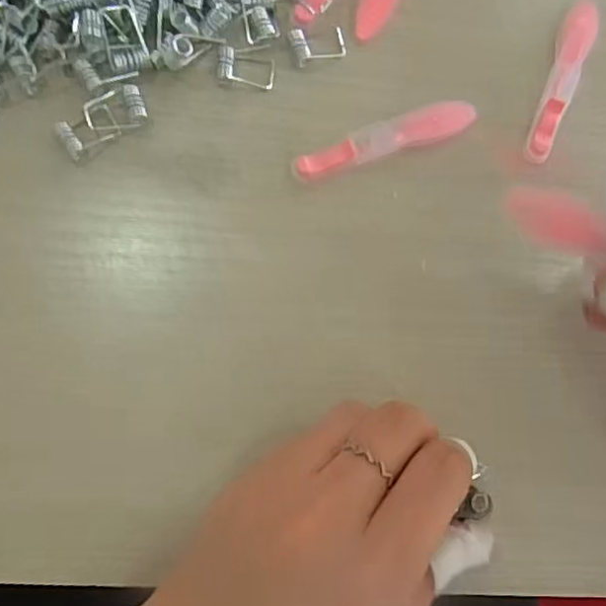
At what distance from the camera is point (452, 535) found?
205 millimetres

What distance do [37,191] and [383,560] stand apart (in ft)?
0.607

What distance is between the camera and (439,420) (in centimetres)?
23.8

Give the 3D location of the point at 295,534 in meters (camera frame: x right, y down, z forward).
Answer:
(-0.002, 0.064, 0.168)

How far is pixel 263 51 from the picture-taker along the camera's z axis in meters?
0.261

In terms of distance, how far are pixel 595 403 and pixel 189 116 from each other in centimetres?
19.9

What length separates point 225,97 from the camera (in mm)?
259

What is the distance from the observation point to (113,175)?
25.0cm

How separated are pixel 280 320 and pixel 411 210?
6.9cm

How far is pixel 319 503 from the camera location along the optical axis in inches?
6.71

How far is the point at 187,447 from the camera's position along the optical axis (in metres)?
0.236

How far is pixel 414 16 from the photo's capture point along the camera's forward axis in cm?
27.0

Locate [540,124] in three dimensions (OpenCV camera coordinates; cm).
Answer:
(9.9, -7.3, 25.6)

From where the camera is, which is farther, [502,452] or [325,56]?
[325,56]

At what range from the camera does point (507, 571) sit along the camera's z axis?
0.227m

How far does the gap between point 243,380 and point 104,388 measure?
0.053 metres

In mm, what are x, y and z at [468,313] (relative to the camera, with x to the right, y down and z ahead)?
(66, 5, 242)

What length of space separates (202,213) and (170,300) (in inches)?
1.43

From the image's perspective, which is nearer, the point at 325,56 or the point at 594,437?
the point at 594,437

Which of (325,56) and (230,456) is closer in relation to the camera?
(230,456)

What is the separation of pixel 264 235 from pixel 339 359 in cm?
5.7
